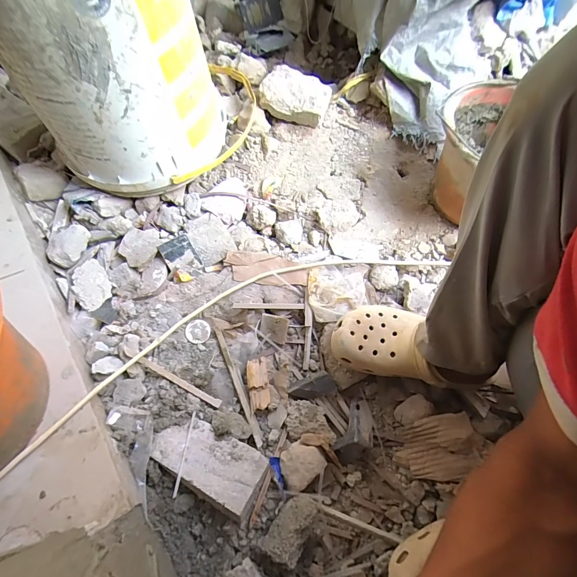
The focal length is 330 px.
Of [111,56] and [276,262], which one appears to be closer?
[111,56]

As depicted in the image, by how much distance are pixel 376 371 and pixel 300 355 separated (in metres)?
0.120

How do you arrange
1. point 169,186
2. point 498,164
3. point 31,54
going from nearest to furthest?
1. point 498,164
2. point 31,54
3. point 169,186

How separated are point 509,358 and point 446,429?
130 mm

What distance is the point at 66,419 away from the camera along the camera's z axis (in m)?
0.403

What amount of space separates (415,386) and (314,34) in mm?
842

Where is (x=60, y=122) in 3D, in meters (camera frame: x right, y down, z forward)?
(-0.333, -0.243, 0.483)

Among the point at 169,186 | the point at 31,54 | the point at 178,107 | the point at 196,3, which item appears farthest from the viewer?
the point at 196,3

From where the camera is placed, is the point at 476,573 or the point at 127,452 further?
the point at 127,452

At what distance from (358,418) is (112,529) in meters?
0.330

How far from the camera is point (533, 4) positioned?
0.788m

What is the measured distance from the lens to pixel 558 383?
211 mm

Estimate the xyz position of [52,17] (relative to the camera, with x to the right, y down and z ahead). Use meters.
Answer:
(-0.258, -0.296, 0.362)

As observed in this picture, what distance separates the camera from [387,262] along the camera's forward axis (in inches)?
23.07

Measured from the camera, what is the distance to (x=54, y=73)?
1.350 ft

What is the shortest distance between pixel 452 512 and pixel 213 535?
0.308 m

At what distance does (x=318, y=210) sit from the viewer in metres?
0.633

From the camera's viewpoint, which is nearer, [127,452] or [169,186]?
[127,452]

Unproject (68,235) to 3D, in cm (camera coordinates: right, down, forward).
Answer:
(-37.0, -8.8, 55.6)

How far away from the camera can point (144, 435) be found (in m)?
0.449

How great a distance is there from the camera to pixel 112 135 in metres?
0.493

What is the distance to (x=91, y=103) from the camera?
0.447m

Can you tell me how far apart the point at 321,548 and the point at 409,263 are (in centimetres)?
45.0
